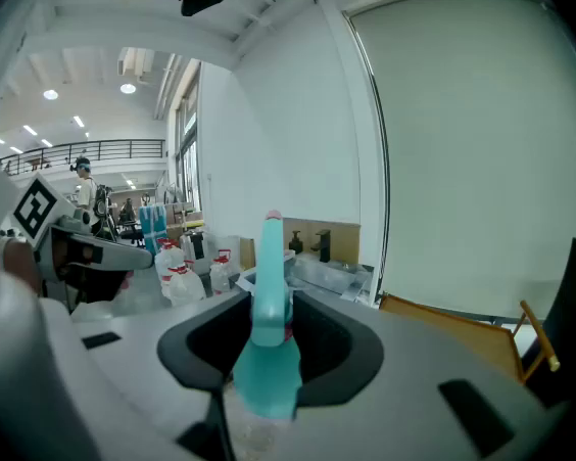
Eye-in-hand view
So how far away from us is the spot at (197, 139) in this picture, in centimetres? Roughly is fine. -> Roughly 201 cm.
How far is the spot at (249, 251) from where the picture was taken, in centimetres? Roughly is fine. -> It's about 151 cm away.
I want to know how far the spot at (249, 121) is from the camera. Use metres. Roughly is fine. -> Somewhere near 1.20 m.
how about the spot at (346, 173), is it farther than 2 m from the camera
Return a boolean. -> False
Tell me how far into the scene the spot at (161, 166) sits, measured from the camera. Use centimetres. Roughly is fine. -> I'd say 420 cm.
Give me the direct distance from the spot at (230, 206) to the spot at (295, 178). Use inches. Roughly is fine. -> The distance is about 39 in.
